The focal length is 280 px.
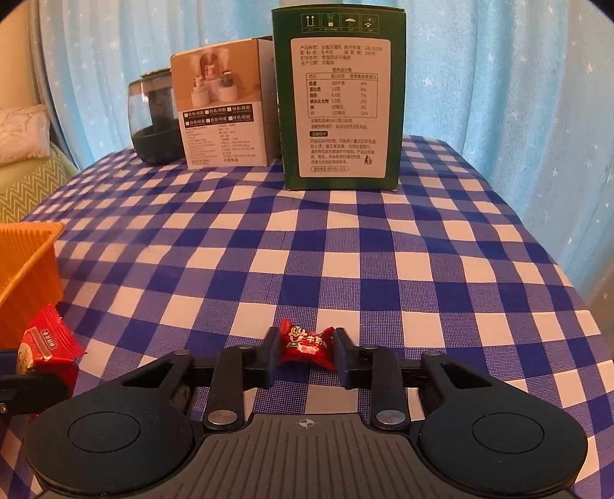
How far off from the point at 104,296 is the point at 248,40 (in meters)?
0.326

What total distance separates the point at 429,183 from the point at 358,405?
0.918 feet

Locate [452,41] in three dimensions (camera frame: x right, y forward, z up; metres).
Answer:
(0.264, 0.349, 0.406)

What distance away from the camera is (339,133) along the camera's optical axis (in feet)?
0.879

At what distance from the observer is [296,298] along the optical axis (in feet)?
0.648

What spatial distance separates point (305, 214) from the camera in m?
0.269

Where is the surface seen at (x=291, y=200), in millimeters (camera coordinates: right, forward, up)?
(-16, 290, 67)

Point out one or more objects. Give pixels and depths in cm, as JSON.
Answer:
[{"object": "small red wrapped candy", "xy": [306, 346], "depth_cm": 15.0}]

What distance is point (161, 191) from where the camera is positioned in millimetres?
345

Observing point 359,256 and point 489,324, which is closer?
point 489,324

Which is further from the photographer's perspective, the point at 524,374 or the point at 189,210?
the point at 189,210

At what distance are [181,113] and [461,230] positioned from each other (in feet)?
1.279

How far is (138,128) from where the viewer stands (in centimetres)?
41.0

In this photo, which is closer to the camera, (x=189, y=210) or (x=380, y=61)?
(x=380, y=61)

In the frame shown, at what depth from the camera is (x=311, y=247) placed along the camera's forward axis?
23.5 cm

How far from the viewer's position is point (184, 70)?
0.300 m

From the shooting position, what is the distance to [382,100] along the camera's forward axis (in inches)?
9.48

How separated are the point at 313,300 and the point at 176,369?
0.128m
